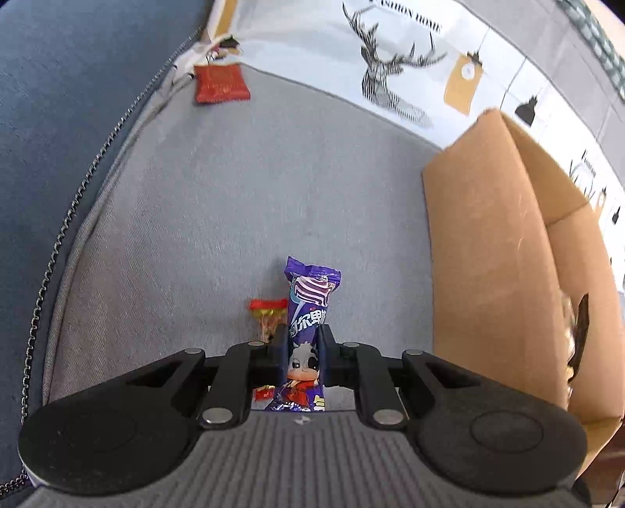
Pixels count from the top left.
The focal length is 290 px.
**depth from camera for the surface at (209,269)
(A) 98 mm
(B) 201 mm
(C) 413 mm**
(B) 201 mm

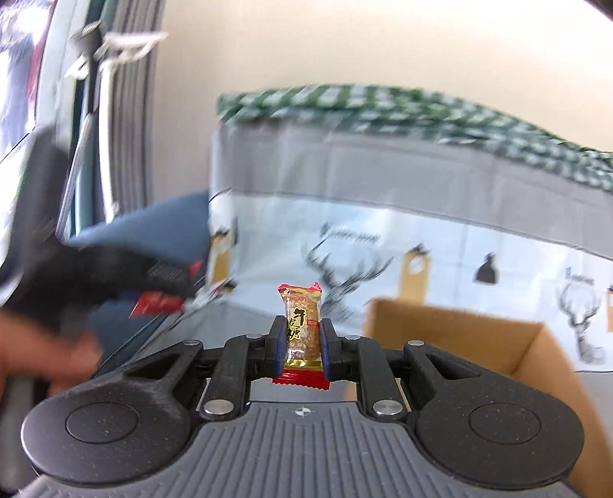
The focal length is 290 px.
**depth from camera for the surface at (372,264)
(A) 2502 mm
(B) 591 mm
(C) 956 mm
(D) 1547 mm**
(B) 591 mm

